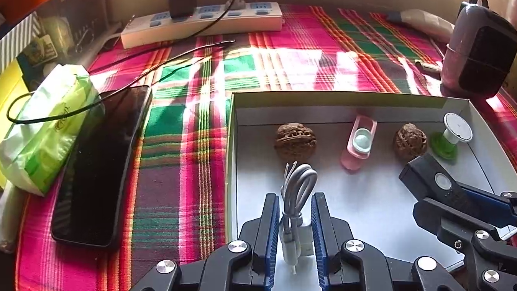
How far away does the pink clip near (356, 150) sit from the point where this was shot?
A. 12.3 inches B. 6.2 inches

B

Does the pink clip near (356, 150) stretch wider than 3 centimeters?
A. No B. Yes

A

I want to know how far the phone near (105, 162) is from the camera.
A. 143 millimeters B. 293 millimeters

A

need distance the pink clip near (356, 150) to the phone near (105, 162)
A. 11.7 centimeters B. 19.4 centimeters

B

